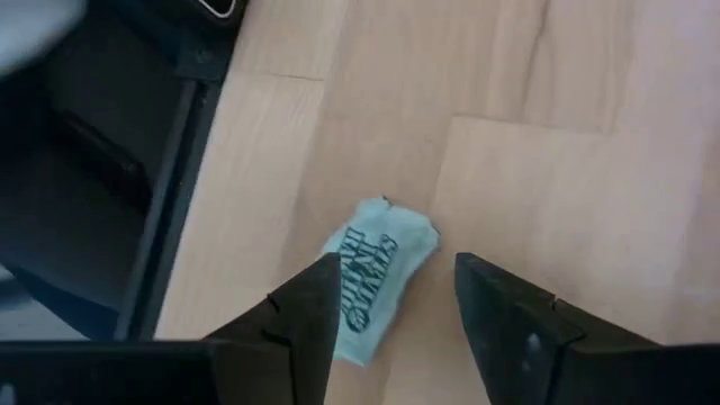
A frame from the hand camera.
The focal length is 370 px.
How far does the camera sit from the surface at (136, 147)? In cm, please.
15.7 centimeters
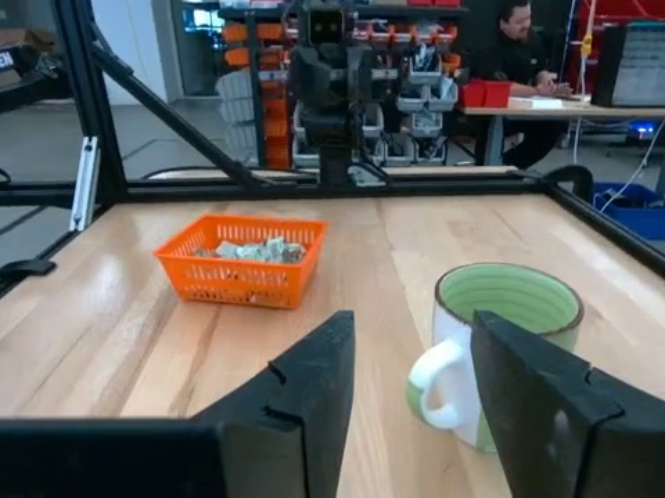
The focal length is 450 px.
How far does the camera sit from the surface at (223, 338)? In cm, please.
41.2 centimeters
